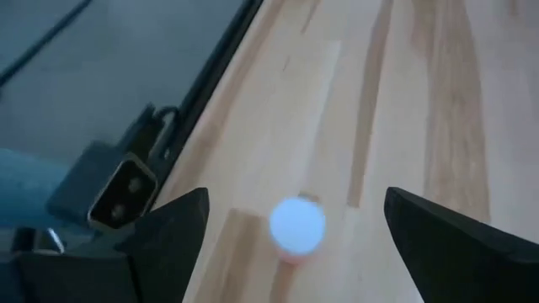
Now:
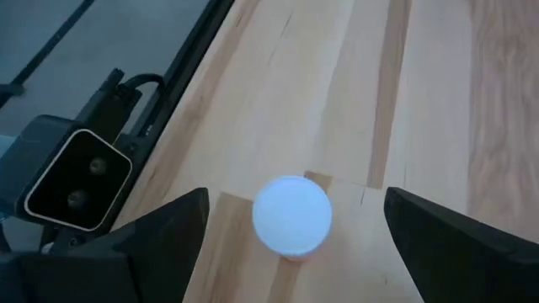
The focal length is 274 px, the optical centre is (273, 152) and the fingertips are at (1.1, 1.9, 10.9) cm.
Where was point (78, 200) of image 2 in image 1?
[119, 212]
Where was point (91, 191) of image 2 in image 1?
[126, 205]
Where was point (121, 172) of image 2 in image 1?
[149, 190]
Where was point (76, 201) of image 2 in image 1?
[117, 213]
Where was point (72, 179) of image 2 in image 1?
[117, 196]
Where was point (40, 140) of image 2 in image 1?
[97, 163]
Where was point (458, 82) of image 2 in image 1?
[418, 125]
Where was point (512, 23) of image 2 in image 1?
[457, 83]
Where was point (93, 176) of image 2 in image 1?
[130, 193]
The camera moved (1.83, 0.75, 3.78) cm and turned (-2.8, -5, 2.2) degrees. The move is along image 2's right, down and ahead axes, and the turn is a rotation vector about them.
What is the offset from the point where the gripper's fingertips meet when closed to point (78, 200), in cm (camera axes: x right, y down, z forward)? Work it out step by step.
Same point in image 1: (119, 212)
Lens distortion: small
Corrected for the turn = (119, 212) rotated by (2.8, 5, -2.2) degrees = (152, 201)
Parallax in x = 152 - 78 = 74 px
Pixels from centre = 152 - 273 = -121 px
Depth = (focal length · move right - pixels from centre · move ahead) / parallax = (274 · 1.83 - (-121) · 3.78) / 74 = (501.42 - (-457.38)) / 74 = 958.8 / 74 = 13.0 cm
Right of the camera = (x - centre x) · depth / focal length = (78 - 273) · 13.0 / 274 = -9.3 cm
Down from the camera = (y - centre y) · depth / focal length = (200 - 152) · 13.0 / 274 = 2.3 cm
From the fingertips = (right, down, depth) - fingertips = (-9.3, 2.3, 13.0) - (1.1, 1.9, 10.9) = (-10.4, 0.4, 2.1) cm
Between the fingers? no
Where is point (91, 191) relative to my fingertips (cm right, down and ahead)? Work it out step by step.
Same point in image 1: (126, 205)
Lens distortion: small
Corrected for the turn = (126, 205) rotated by (2.8, 5, -2.2) degrees = (158, 194)
Parallax in x = 158 - 91 = 67 px
Pixels from centre = 158 - 273 = -115 px
Depth = (focal length · move right - pixels from centre · move ahead) / parallax = (274 · 1.83 - (-115) · 3.78) / 67 = (501.42 - (-434.7)) / 67 = 936.12 / 67 = 14.0 cm
Right of the camera = (x - centre x) · depth / focal length = (91 - 273) · 14.0 / 274 = -9.3 cm
Down from the camera = (y - centre y) · depth / focal length = (191 - 152) · 14.0 / 274 = 2.0 cm
From the fingertips = (right, down, depth) - fingertips = (-9.3, 2.0, 14.0) - (1.1, 1.9, 10.9) = (-10.4, 0.1, 3.1) cm
Between the fingers? no
